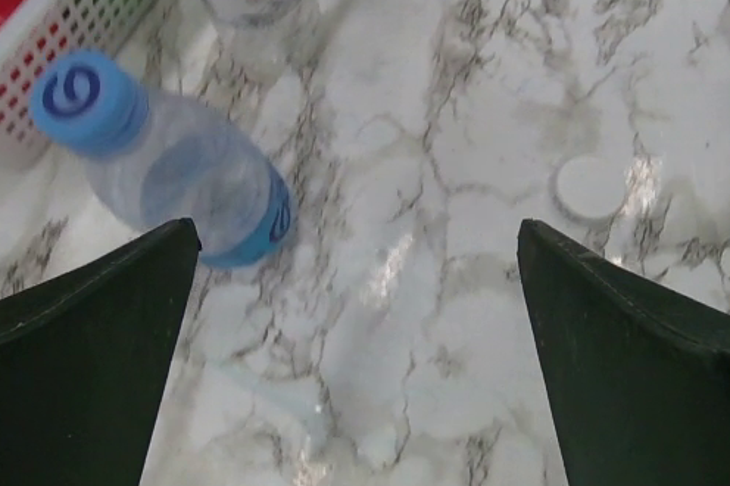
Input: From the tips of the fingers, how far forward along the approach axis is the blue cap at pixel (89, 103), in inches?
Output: 2 in
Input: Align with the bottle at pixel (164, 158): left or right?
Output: Left
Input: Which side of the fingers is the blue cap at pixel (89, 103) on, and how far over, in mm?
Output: Left 84 mm
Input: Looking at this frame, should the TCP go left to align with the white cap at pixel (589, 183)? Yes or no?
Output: No
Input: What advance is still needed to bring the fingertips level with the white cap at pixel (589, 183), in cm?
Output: 12 cm
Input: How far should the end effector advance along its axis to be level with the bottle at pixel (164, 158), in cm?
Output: 5 cm
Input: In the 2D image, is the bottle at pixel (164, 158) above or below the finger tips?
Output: Above
